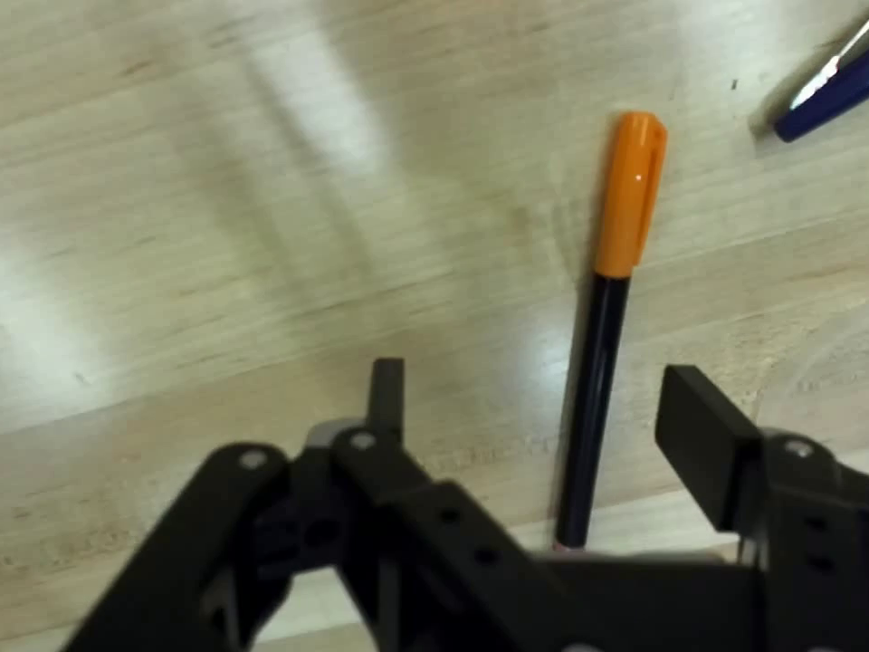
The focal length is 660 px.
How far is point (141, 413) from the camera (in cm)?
20.0
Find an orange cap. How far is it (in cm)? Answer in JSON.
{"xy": [639, 150], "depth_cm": 16.4}
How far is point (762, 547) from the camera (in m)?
0.091
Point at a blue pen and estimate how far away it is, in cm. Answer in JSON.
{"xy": [825, 89], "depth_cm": 15.7}
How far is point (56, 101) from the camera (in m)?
0.164
